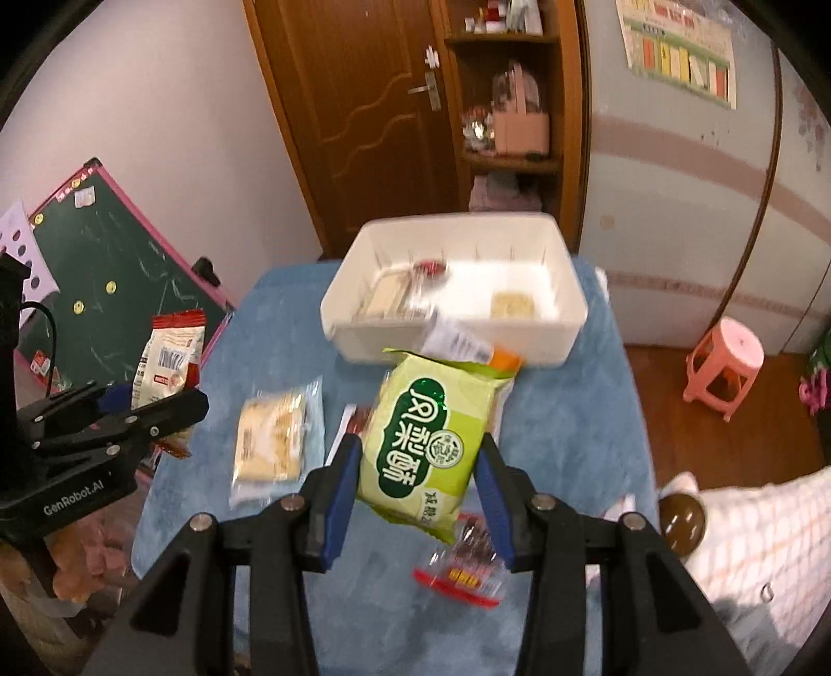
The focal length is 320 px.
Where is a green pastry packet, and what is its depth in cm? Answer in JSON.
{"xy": [425, 430], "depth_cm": 11.1}
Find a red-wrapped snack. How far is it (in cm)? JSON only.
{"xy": [466, 571], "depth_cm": 23.3}
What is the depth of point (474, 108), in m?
1.019
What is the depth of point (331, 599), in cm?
24.0
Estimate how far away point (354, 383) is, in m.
0.408
